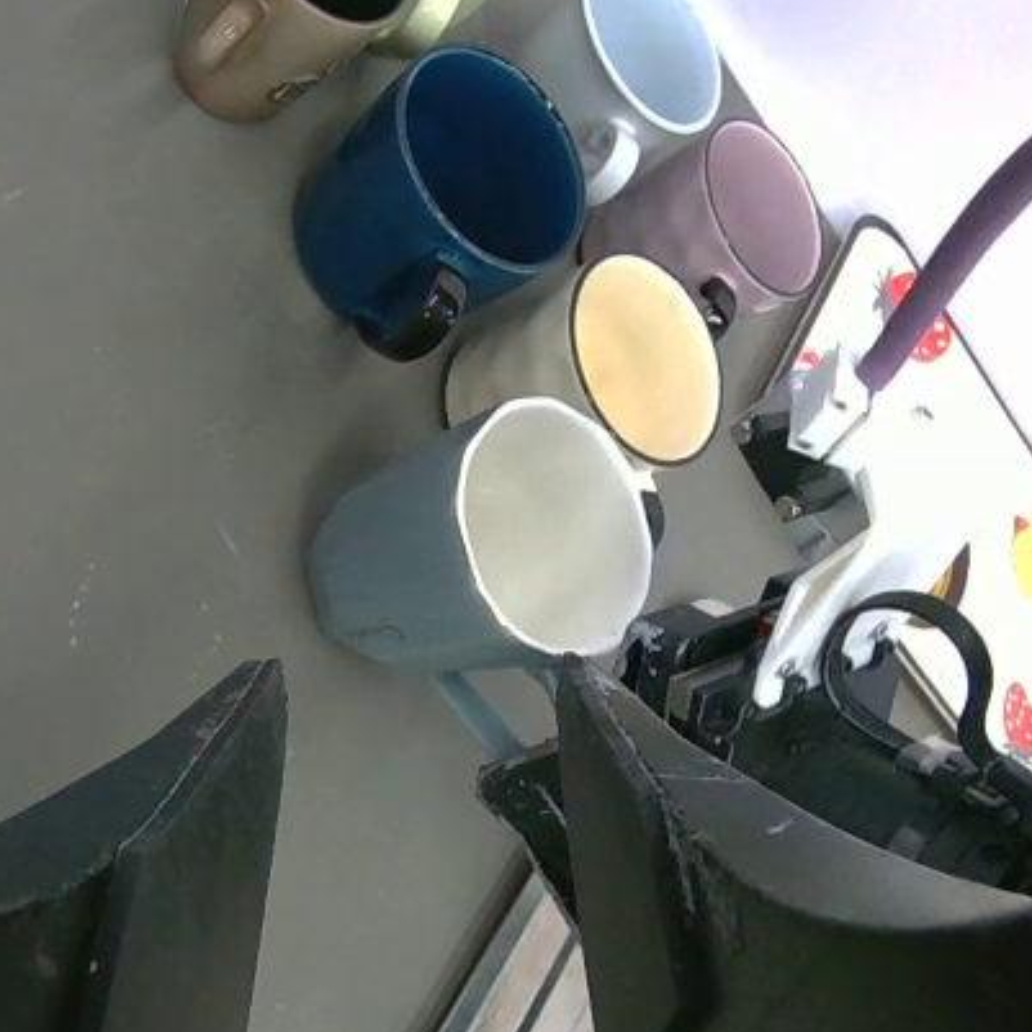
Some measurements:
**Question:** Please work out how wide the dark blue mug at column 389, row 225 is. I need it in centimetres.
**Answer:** Looks like 8.1 centimetres.

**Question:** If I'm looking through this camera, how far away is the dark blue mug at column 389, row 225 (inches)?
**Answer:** Roughly 14.4 inches.

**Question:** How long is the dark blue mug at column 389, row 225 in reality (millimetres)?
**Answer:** Around 118 millimetres, longest side.

